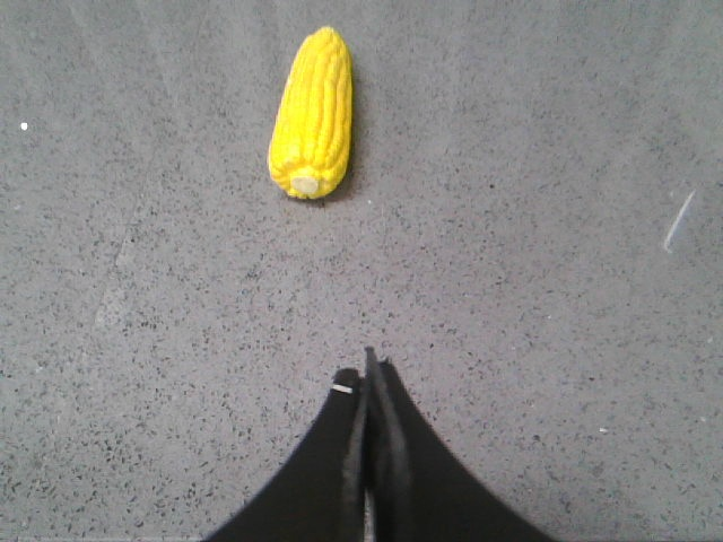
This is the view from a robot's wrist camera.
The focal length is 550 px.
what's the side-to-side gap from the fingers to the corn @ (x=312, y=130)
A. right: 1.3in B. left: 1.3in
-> B
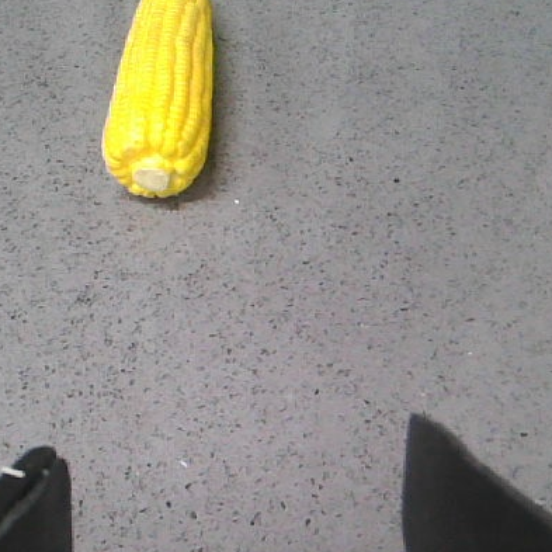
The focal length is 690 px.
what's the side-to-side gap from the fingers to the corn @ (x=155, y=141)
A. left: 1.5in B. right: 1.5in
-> A
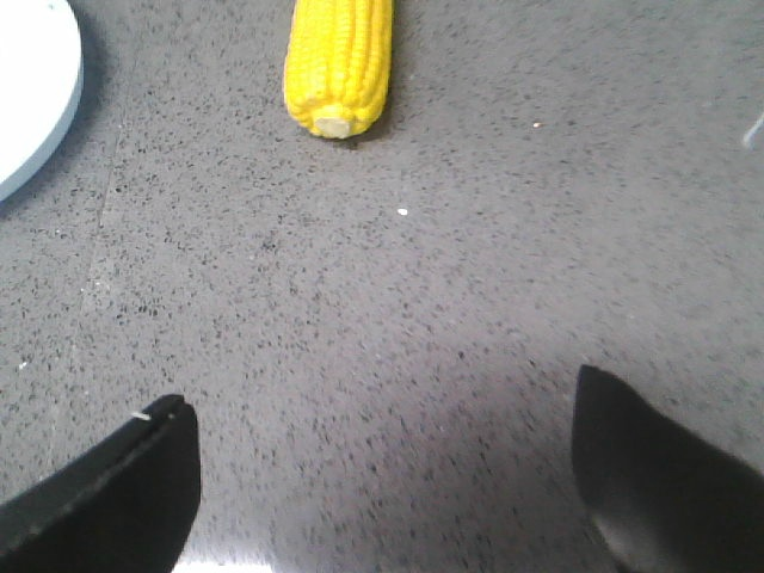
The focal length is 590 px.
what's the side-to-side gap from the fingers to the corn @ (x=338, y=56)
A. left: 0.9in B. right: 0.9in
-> A
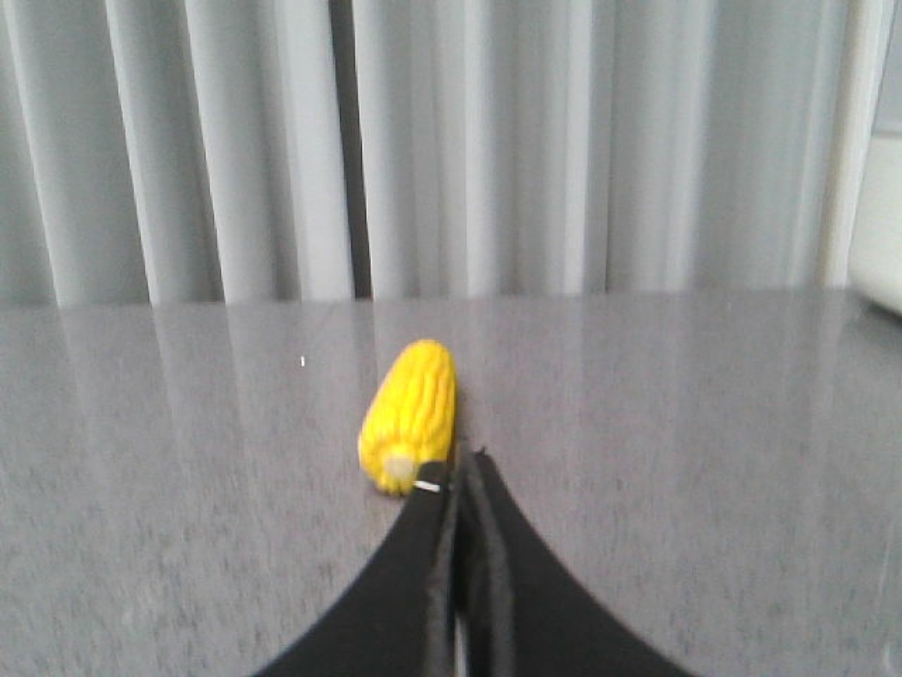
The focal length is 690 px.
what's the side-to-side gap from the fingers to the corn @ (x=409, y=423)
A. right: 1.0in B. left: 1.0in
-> B
